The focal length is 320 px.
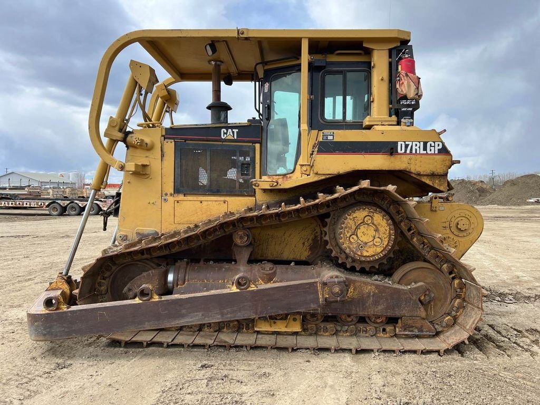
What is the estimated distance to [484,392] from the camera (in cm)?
272

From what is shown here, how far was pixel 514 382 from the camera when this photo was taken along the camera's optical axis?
286 cm

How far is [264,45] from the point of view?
4.00 metres

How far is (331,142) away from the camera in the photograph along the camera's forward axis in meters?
3.44

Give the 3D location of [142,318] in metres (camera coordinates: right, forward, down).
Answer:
(-1.28, 3.24, 1.17)

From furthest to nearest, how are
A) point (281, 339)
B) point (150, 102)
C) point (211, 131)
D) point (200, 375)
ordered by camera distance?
point (150, 102) > point (211, 131) > point (281, 339) > point (200, 375)

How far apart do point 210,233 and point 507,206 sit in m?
39.7

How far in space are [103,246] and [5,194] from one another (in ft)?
76.9

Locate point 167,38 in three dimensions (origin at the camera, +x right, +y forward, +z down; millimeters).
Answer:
(-1213, 3830, -1947)

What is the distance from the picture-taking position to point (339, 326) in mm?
3525

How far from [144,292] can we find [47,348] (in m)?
1.34

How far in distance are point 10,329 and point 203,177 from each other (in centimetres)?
299

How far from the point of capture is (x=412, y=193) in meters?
3.95

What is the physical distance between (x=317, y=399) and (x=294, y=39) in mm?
3622

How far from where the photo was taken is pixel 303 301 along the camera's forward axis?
3266 millimetres

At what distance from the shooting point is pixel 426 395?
267 cm

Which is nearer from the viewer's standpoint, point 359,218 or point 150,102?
point 359,218

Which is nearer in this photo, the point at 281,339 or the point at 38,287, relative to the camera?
the point at 281,339

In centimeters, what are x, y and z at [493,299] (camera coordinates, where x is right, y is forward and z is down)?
(360, 518, 156)

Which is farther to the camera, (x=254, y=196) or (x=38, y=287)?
(x=38, y=287)

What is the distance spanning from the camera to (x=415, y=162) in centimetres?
338

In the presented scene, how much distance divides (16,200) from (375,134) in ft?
97.6

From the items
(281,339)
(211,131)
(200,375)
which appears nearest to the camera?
(200,375)
